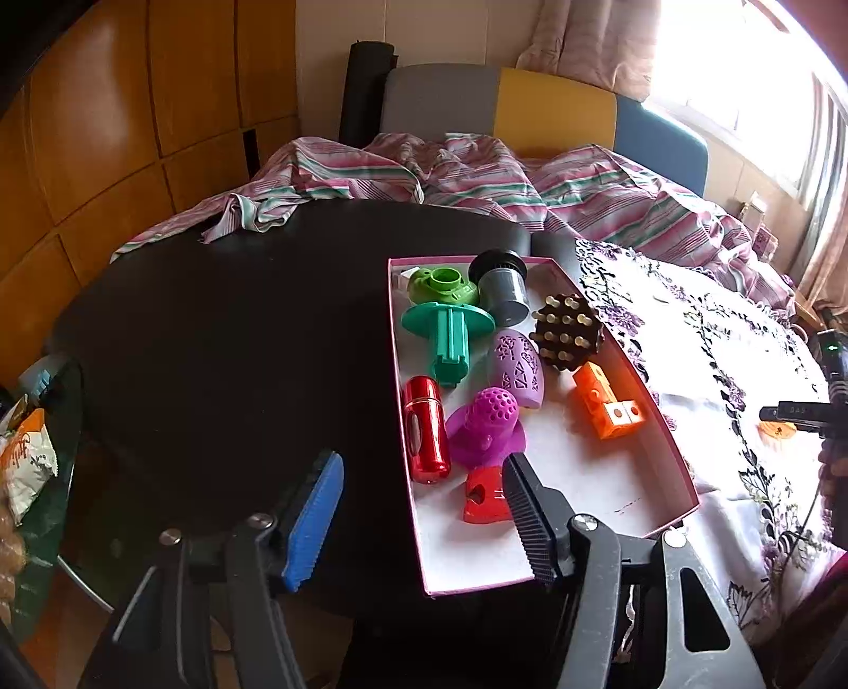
For the red cylinder, is its width over 2.2 in? True or false?
false
i need the depth for the pink-rimmed box
Measure in inches.
7.5
Checking: how far is the red cylinder at pixel x=428, y=458 from the striped blanket at pixel x=590, y=192? Measure in inches.
29.7
depth of the red cylinder
Measure in inches.
7.3
